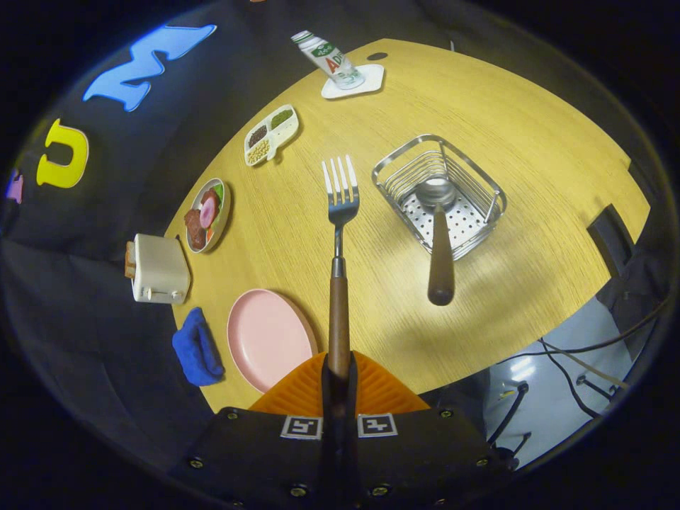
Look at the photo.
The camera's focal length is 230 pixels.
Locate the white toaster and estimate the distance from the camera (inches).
159,269, 17.4 inches
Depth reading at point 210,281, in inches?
around 18.2 inches
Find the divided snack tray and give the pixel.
270,134
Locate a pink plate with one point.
268,338
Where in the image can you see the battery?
can't see any battery
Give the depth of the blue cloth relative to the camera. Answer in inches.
around 14.5 inches
